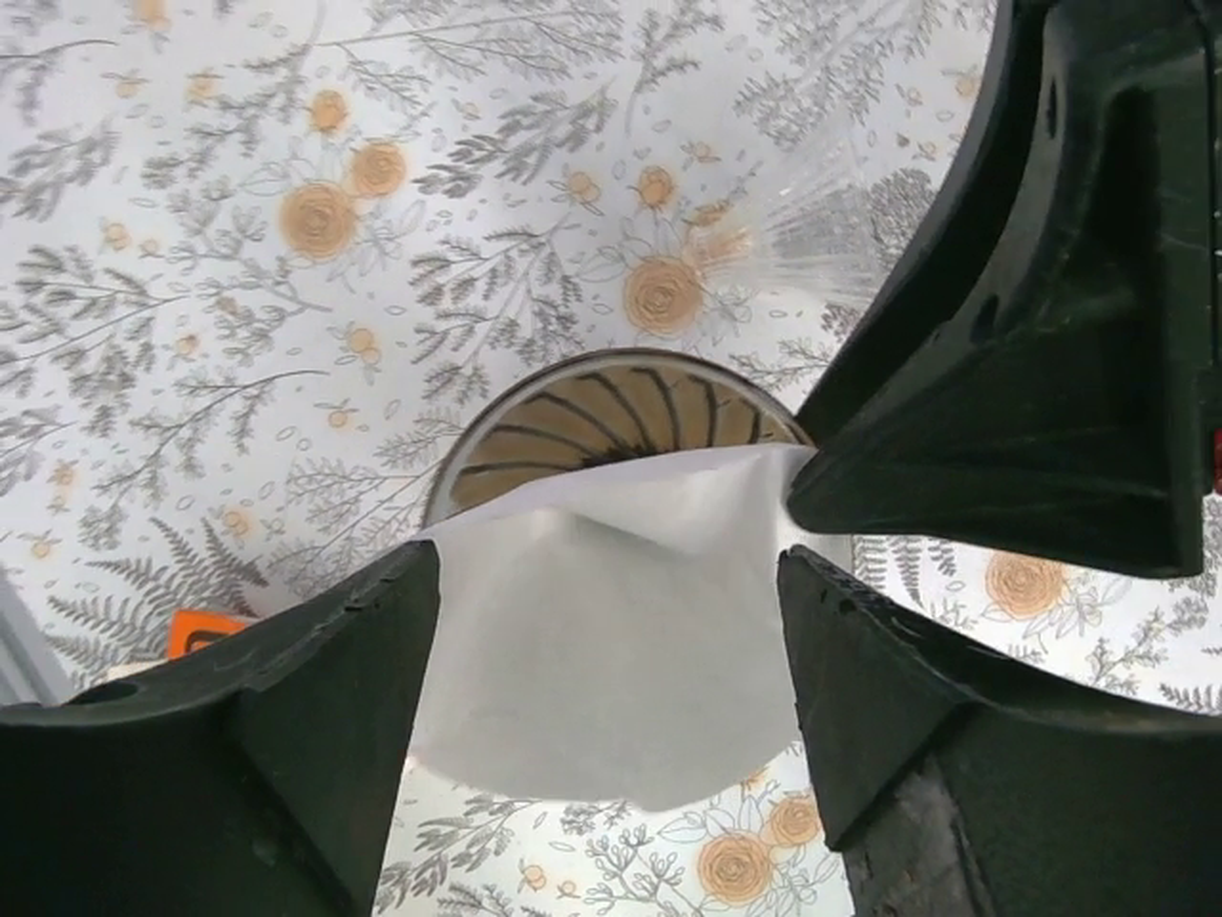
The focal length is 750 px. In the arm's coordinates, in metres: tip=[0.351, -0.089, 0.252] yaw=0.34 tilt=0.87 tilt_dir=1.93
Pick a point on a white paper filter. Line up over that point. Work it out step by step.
White paper filter: at (608, 663)
Spot straight below the gripper: (605, 556)
Error right in the picture ≈ 0.000 m
Error up in the picture ≈ -0.026 m
Picture right, in the arm's axes = (cos(yaw), sin(yaw)) = (cos(0.34), sin(0.34)) = (0.943, 0.333)
Picture up, in the arm's axes = (-sin(yaw), cos(yaw)) = (-0.333, 0.943)
Move = error right × picture right + error up × picture up = 0.000 × (0.943, 0.333) + (-0.026) × (-0.333, 0.943) = (0.009, -0.025) m
New position = tip + move = (0.351, -0.089) + (0.009, -0.025) = (0.360, -0.114) m
Length of the move = √(0.009² + (-0.025)²) = 0.027 m
Lined up to begin with (within 0.02 m)? 0.027 ≥ 0.02, so no
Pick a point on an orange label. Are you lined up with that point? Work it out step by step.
Orange label: at (197, 629)
Spot straight below the gripper: (605, 556)
Error right in the picture ≈ -0.194 m
Error up in the picture ≈ -0.059 m
Picture right, in the arm's axes = (cos(yaw), sin(yaw)) = (cos(0.34), sin(0.34)) = (0.943, 0.333)
Picture up, in the arm's axes = (-sin(yaw), cos(yaw)) = (-0.333, 0.943)
Move = error right × picture right + error up × picture up = -0.194 × (0.943, 0.333) + (-0.059) × (-0.333, 0.943) = (-0.163, -0.120) m
New position = tip + move = (0.351, -0.089) + (-0.163, -0.120) = (0.188, -0.209) m
Length of the move = √((-0.163)² + (-0.120)²) = 0.202 m
Lined up (within 0.02 m)? 0.202 ≥ 0.02, so no
